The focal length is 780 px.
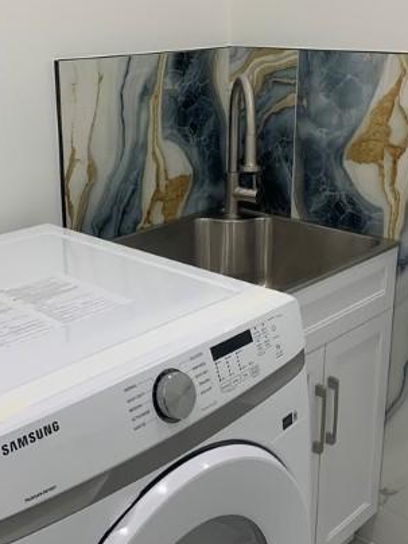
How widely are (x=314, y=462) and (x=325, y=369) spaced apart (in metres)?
0.23

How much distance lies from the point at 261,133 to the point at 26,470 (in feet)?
4.46

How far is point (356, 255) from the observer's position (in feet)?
6.28

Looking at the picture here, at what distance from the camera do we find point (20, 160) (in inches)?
64.4

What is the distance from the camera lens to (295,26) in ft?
6.31

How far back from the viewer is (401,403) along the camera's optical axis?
200cm

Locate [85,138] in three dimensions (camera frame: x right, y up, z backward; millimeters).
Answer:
(-265, 300, -1722)

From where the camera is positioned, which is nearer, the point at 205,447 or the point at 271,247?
the point at 205,447

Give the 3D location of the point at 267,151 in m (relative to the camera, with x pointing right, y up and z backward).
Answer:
(0.17, 0.32, -2.05)

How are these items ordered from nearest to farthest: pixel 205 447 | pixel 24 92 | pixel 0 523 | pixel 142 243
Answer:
pixel 0 523, pixel 205 447, pixel 24 92, pixel 142 243

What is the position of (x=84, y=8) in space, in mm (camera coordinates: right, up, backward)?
(-262, 577, -1674)

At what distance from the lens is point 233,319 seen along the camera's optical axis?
1.15 metres

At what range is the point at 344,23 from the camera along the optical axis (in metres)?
1.84

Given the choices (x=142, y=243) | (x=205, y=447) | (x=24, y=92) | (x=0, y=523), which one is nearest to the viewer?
(x=0, y=523)

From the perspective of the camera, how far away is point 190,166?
2003 mm

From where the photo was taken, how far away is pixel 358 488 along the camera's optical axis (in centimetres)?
202

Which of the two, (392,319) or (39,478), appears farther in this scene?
(392,319)

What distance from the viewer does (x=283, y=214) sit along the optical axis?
207 cm

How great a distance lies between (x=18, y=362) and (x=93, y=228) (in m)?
0.82

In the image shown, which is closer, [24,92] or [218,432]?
[218,432]

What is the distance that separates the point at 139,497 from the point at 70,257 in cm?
56

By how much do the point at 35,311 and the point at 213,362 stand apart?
294mm

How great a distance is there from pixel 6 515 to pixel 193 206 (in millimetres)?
1286
